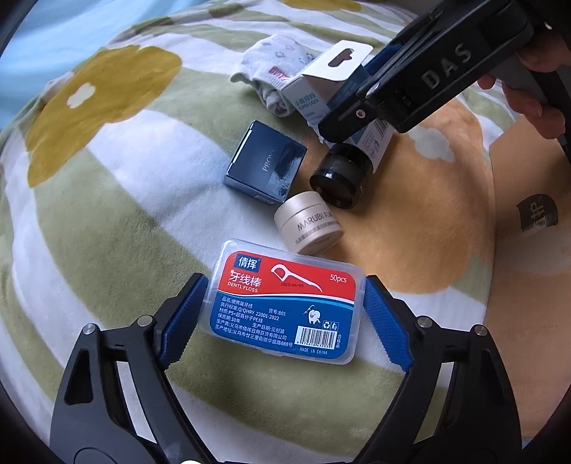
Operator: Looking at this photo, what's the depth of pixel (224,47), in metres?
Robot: Close to 0.203 m.
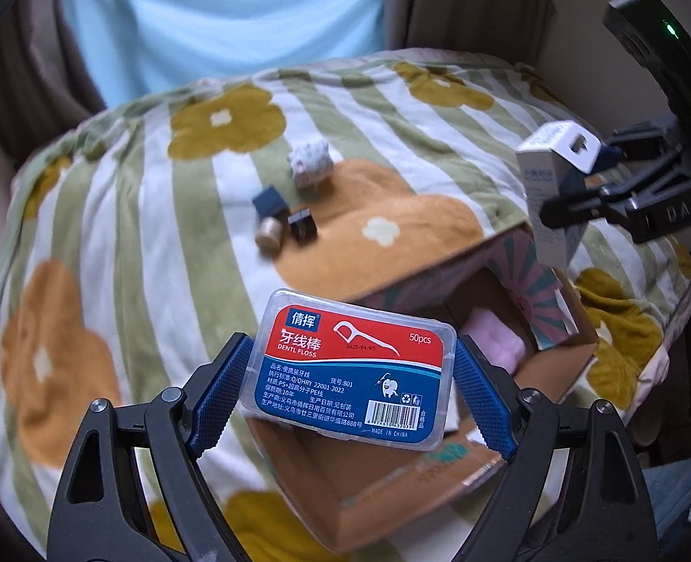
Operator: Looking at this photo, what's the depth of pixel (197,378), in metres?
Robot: Close to 0.083 m.
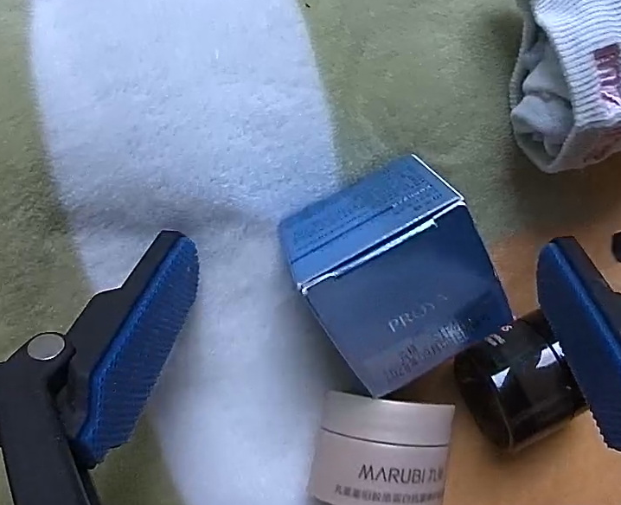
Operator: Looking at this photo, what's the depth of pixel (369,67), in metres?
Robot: Close to 0.122 m.
